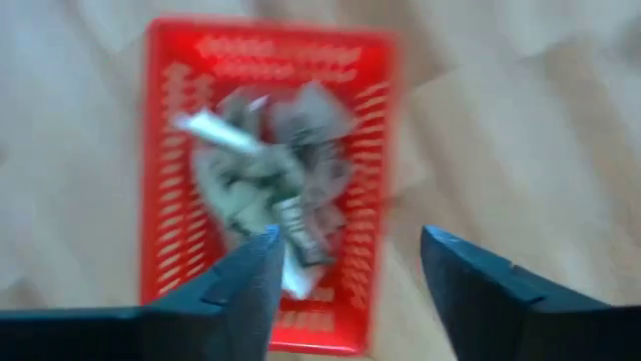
- Any idea how far point (203, 243) is from the basket at (266, 171), in mm? Number only.
= 68
- What depth does the camera see the basket at (266, 171) at, in mm? Number only.
= 177
- How far is point (347, 231) located from point (231, 211), in mm? Number only.
= 67
- Need the closer of point (495, 55) and point (218, 290) to the camera.
= point (218, 290)
- Quick one: depth of point (203, 243), in mm? Number only.
= 204
- Let me check the distance from point (495, 55) to point (218, 115). Use mm. Number only.
= 171
- the depth at point (368, 183), in mm? Number only.
= 169
- Can you estimate how far point (218, 290) is from point (368, 183), in mm? Number only.
= 115
